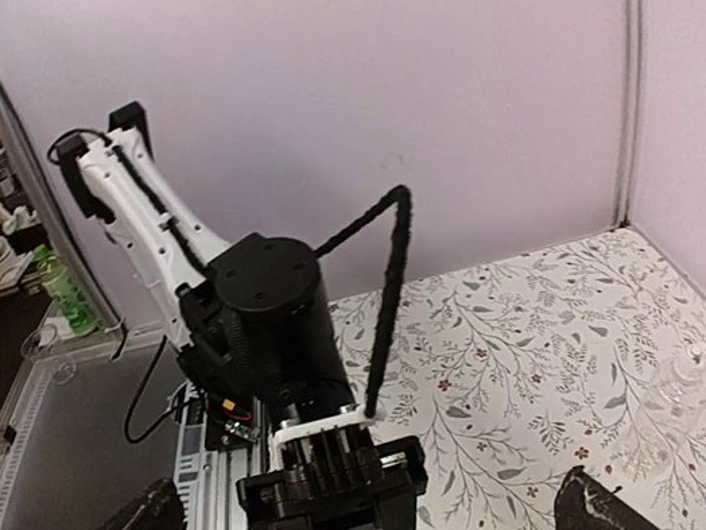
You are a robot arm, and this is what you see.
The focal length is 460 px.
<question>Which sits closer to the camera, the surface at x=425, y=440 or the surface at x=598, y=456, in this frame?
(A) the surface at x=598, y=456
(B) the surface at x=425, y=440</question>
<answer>A</answer>
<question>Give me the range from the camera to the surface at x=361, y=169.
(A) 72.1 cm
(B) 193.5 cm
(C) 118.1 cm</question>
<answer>A</answer>
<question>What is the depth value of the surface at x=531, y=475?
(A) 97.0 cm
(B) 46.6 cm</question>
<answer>B</answer>
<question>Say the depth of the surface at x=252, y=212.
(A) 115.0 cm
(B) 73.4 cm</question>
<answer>B</answer>
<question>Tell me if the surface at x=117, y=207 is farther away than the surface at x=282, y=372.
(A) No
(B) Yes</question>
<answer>B</answer>
